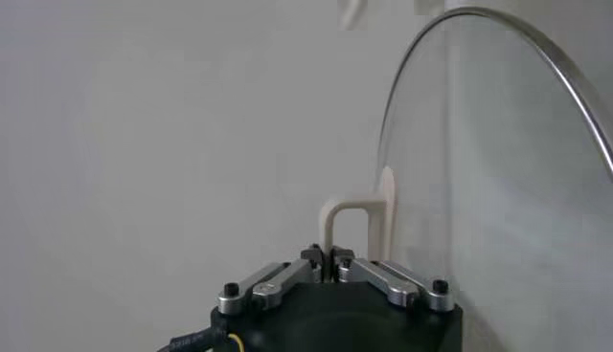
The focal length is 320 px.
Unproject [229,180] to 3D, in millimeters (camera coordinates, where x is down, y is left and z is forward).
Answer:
(2, 137, 537)

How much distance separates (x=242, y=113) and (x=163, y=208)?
0.216 meters

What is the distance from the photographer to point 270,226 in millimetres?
552

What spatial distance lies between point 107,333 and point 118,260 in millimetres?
150

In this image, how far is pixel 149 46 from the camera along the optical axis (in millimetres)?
502

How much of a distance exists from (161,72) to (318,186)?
317 millimetres

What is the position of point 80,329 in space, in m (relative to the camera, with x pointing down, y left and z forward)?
(0.283, 0.430, 0.586)

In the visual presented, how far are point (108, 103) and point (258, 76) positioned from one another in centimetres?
25.8

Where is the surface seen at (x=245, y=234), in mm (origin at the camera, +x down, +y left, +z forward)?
(98, 112, 554)

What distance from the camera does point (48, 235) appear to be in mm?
560

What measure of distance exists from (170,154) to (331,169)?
273 millimetres

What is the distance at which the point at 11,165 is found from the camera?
555 millimetres

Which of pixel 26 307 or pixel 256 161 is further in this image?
pixel 26 307

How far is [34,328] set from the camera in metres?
0.587

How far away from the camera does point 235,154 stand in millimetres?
529

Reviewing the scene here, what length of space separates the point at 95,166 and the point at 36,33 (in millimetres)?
233

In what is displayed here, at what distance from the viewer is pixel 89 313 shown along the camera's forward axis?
580mm

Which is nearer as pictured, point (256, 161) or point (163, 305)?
point (256, 161)

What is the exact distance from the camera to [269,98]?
513 millimetres

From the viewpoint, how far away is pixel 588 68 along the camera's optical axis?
242mm
